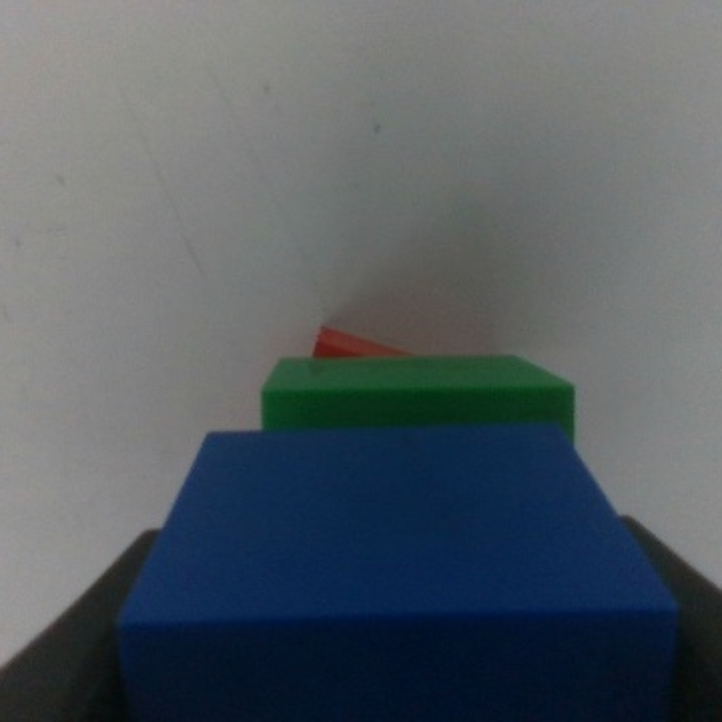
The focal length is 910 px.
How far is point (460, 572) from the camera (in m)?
0.092
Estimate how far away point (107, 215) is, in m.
0.233
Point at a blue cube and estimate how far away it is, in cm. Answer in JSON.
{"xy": [398, 566], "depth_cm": 9.4}
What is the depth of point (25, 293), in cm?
23.4
